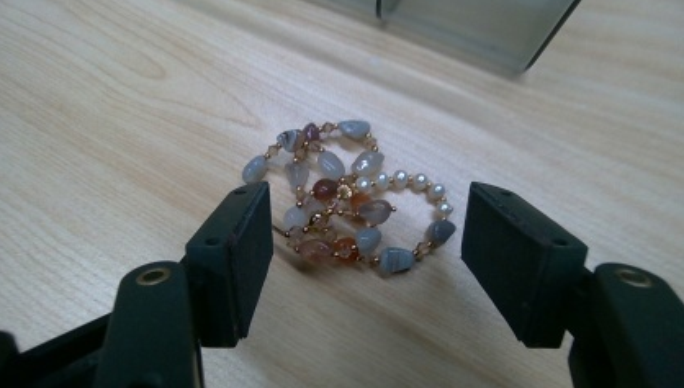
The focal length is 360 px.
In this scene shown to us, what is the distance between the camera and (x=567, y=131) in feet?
0.432

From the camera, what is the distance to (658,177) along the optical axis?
12.4 cm

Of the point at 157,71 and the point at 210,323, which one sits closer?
the point at 210,323

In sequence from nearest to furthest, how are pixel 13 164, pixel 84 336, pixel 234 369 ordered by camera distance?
pixel 84 336
pixel 234 369
pixel 13 164

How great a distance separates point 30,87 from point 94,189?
0.060 metres

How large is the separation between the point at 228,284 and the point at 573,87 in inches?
5.71

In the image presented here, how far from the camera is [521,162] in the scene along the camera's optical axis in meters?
0.128

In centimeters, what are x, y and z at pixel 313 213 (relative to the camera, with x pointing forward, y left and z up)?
(11.7, 0.9, -0.6)

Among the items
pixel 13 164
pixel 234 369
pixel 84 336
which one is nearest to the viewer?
pixel 84 336

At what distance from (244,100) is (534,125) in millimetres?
111

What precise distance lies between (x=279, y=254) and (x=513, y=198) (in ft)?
0.237

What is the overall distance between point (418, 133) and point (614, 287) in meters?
0.083

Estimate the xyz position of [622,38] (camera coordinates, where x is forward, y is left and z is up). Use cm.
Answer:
(14.7, -11.6, 6.4)

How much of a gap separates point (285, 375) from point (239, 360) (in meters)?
0.015

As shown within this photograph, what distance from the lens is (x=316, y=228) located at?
0.381 ft

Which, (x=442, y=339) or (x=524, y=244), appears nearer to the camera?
(x=524, y=244)

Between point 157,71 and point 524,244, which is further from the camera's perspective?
point 157,71

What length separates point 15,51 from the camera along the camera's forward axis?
15.2cm

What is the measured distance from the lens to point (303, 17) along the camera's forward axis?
15.4cm

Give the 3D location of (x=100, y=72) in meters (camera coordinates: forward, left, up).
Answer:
(0.147, 0.101, 0.051)

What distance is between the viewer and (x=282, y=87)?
0.141 meters

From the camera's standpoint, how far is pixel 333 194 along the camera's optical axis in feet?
0.396

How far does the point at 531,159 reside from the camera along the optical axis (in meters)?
0.128
